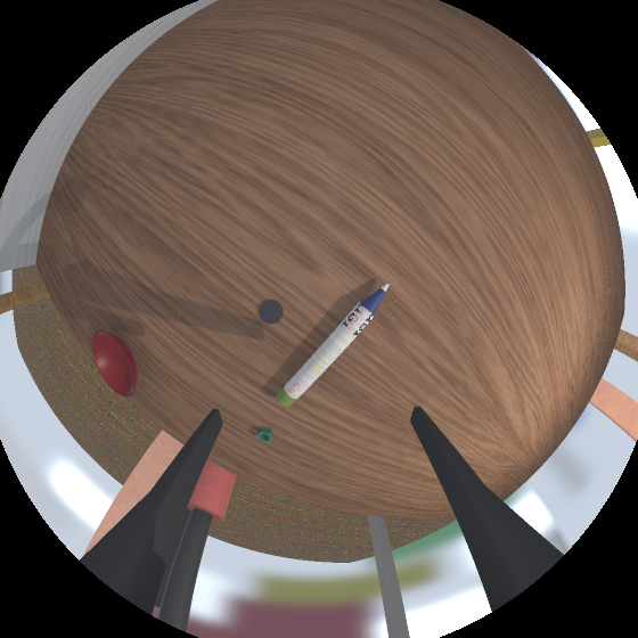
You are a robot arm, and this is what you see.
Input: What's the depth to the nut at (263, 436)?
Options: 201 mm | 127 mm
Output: 201 mm
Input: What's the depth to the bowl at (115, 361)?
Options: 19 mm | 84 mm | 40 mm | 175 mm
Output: 175 mm
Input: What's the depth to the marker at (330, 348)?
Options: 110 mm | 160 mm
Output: 160 mm
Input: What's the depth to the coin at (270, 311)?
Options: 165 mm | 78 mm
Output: 165 mm
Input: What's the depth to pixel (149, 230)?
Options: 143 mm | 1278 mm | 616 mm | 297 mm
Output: 143 mm
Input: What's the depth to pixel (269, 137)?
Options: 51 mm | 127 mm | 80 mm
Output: 127 mm
